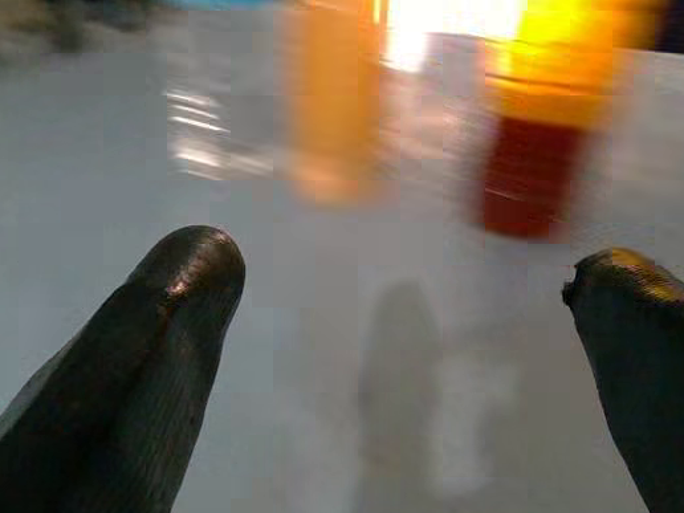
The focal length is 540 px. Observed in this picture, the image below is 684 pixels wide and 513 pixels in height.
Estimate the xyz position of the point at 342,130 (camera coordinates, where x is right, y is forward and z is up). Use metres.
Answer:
(0.001, 0.255, 0.060)

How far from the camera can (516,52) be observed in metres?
0.21

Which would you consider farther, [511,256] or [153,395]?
[511,256]

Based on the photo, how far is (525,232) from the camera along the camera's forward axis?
254 mm

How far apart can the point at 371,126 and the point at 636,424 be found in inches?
7.61

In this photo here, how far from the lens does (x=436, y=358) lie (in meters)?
0.19

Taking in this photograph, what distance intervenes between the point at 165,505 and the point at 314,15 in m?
0.21

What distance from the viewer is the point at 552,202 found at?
0.793 feet

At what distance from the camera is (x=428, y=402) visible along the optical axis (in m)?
0.17

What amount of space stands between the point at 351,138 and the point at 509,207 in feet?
0.27

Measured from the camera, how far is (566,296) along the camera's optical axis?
105 mm

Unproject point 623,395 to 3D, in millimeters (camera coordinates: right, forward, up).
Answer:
(44, 83, -22)

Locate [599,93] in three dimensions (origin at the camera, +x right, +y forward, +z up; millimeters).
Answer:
(104, 211, 66)

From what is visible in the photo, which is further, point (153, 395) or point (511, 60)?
point (511, 60)

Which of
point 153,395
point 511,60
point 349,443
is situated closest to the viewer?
point 153,395

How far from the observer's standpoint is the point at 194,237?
3.63 inches

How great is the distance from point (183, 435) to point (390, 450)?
0.305 ft

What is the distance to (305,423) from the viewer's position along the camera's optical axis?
0.535 feet

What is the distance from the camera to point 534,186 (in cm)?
24.1

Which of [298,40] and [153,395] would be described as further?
[298,40]

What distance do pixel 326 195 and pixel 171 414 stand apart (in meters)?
0.21

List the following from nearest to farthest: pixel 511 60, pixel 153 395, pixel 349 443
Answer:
1. pixel 153 395
2. pixel 349 443
3. pixel 511 60
